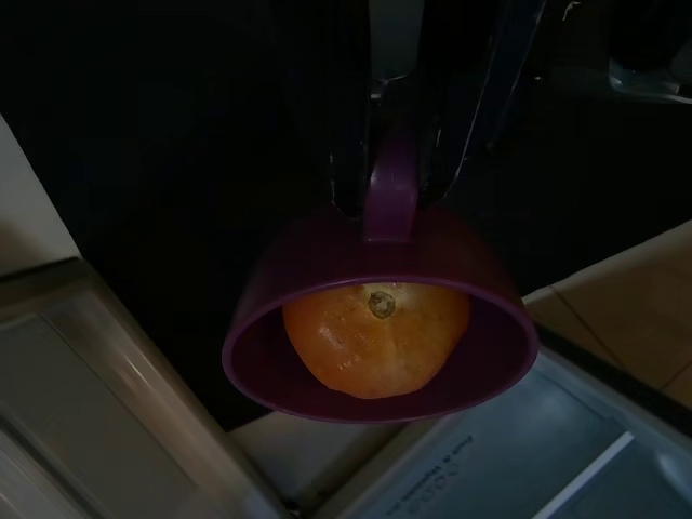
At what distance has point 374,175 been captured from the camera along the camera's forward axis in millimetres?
73

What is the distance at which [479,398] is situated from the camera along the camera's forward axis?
13.9cm

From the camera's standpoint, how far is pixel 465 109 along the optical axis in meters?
0.063

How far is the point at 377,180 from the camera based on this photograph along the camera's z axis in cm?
7.3

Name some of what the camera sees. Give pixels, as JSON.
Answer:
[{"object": "orange", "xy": [372, 338]}]

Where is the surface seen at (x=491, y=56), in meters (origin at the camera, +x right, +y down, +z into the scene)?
(0.019, -0.026, 0.057)

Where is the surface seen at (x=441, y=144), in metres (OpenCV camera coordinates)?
(0.015, -0.017, 0.068)

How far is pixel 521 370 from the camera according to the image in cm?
12.9

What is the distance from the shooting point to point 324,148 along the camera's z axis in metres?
0.066

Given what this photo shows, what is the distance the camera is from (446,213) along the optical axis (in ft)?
0.370

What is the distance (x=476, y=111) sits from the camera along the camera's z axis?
63mm
